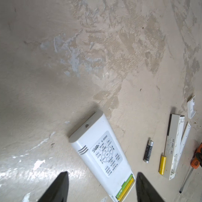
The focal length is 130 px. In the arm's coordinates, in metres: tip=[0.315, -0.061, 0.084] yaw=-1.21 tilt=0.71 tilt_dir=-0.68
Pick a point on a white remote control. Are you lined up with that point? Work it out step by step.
White remote control: at (99, 152)
Where the gripper would land if lowered straight down: (64, 146)
Gap right in the image ≈ 0.040 m
Gap up in the image ≈ -0.012 m
Image right, in the arm's axes = (cos(yaw), sin(yaw)) = (cos(-1.21), sin(-1.21)) = (0.353, -0.936)
Image up, in the arm's axes = (-sin(yaw), cos(yaw)) = (0.936, 0.353)
Move = gap right × image right + gap up × image up = 0.040 × (0.353, -0.936) + (-0.012) × (0.936, 0.353) = (0.003, -0.042) m
New position = tip + move = (0.315, -0.061) + (0.003, -0.042) = (0.318, -0.103) m
Distance to move = √(0.003² + (-0.042)²) = 0.042 m
Lined up (within 0.02 m)? 0.042 ≥ 0.02, so no
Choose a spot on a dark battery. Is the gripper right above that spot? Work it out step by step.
Dark battery: at (148, 151)
Where the gripper would land if lowered straight down: (64, 146)
Gap right in the image ≈ 0.173 m
Gap up in the image ≈ -0.054 m
Image right, in the arm's axes = (cos(yaw), sin(yaw)) = (cos(-1.21), sin(-1.21)) = (0.353, -0.936)
Image up, in the arm's axes = (-sin(yaw), cos(yaw)) = (0.936, 0.353)
Move = gap right × image right + gap up × image up = 0.173 × (0.353, -0.936) + (-0.054) × (0.936, 0.353) = (0.011, -0.181) m
New position = tip + move = (0.315, -0.061) + (0.011, -0.181) = (0.326, -0.242) m
Distance to move = √(0.011² + (-0.181)²) = 0.181 m
Lined up (within 0.02 m)? 0.181 ≥ 0.02, so no
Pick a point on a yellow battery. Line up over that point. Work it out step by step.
Yellow battery: at (162, 164)
Where the gripper would land if lowered straight down: (64, 146)
Gap right in the image ≈ 0.241 m
Gap up in the image ≈ -0.105 m
Image right, in the arm's axes = (cos(yaw), sin(yaw)) = (cos(-1.21), sin(-1.21)) = (0.353, -0.936)
Image up, in the arm's axes = (-sin(yaw), cos(yaw)) = (0.936, 0.353)
Move = gap right × image right + gap up × image up = 0.241 × (0.353, -0.936) + (-0.105) × (0.936, 0.353) = (-0.013, -0.263) m
New position = tip + move = (0.315, -0.061) + (-0.013, -0.263) = (0.302, -0.324) m
Distance to move = √((-0.013)² + (-0.263)²) = 0.263 m
Already lined up (within 0.02 m)? 0.263 ≥ 0.02, so no
